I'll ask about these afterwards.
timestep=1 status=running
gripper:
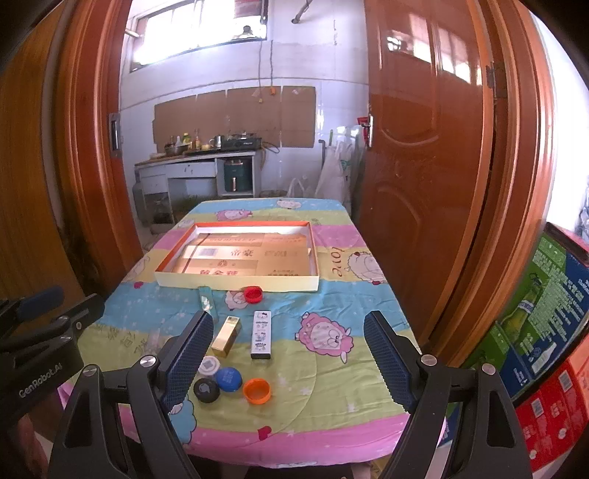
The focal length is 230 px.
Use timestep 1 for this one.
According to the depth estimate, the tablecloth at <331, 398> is 213 mm from the camera.
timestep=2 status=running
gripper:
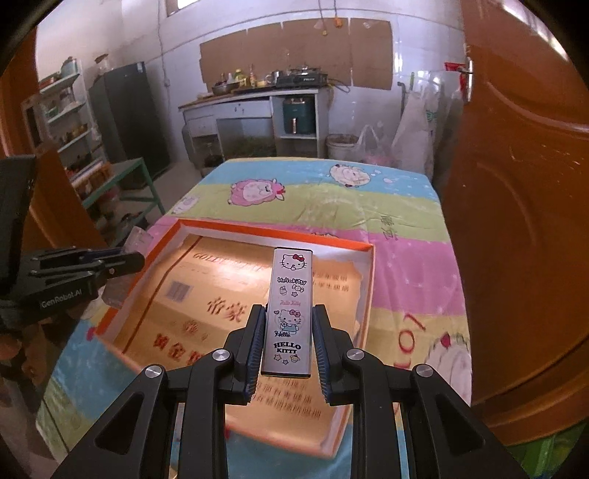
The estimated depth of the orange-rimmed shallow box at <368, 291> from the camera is 223 mm.
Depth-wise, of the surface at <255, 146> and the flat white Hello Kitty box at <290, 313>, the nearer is the flat white Hello Kitty box at <290, 313>.
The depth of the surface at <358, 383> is 65 mm.
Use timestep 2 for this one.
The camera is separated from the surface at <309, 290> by 125 mm.
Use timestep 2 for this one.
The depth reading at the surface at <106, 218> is 1546 mm.
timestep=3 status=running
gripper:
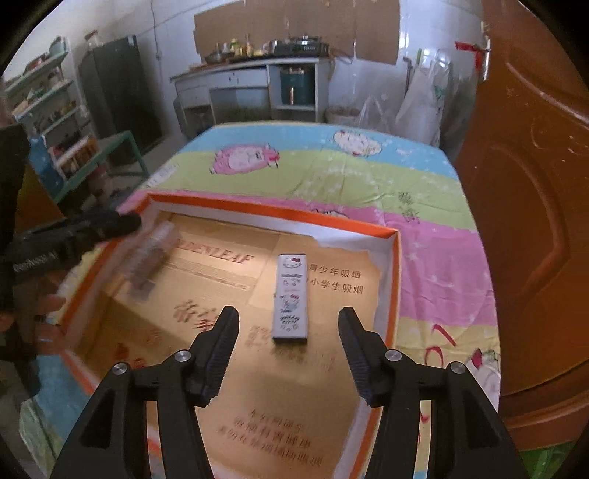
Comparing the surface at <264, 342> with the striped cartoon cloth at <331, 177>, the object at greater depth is the striped cartoon cloth at <331, 177>.
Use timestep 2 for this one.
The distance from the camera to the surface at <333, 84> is 1452 mm.
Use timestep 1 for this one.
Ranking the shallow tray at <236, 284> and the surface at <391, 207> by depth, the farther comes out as the surface at <391, 207>.
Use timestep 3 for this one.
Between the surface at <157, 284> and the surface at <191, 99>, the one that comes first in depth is the surface at <157, 284>.
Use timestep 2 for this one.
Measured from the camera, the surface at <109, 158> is 1790 mm away.
